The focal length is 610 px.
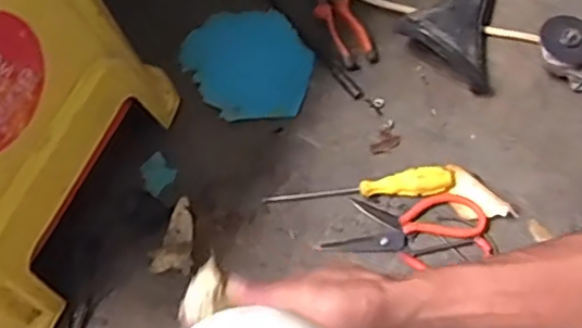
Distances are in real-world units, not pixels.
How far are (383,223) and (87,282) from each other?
0.328 meters

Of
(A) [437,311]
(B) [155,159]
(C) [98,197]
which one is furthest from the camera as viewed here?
(B) [155,159]

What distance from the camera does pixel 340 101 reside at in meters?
0.776

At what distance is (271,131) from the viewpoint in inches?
29.87

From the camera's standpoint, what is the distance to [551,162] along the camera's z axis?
0.746m

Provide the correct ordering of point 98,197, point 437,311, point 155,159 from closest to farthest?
point 437,311
point 98,197
point 155,159

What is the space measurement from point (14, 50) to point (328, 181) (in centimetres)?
36.8

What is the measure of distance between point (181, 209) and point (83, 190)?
0.375 ft

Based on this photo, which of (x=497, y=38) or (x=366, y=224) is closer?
(x=366, y=224)

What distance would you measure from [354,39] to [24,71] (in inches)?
16.79

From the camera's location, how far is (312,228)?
712 millimetres

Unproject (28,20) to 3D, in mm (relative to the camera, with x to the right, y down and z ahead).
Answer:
(-214, -118, 514)

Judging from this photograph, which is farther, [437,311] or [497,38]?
[497,38]

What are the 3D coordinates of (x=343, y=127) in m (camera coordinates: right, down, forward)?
(0.067, -0.046, 0.763)

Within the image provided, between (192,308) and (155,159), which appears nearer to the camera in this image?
(192,308)

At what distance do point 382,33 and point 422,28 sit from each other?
0.104 meters

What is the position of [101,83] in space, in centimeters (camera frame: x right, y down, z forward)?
(-18.7, -8.1, 61.8)

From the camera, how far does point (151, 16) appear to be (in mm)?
843

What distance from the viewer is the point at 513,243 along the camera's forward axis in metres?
0.699

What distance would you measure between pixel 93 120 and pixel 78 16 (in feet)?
0.343

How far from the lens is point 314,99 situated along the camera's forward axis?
780 millimetres

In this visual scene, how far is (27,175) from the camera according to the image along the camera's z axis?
56.2 centimetres

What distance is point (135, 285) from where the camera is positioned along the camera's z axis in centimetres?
69.8
